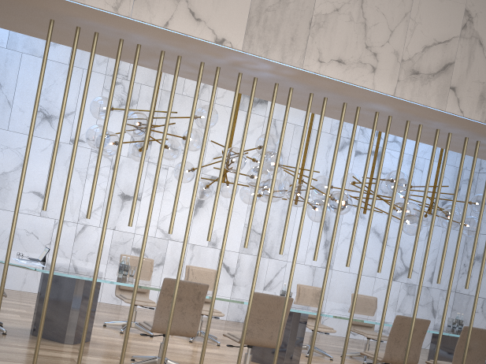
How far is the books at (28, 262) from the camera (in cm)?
748.3
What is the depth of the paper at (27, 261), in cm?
759.1
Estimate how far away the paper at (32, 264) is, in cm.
737.7
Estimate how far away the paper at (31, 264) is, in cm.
737.7
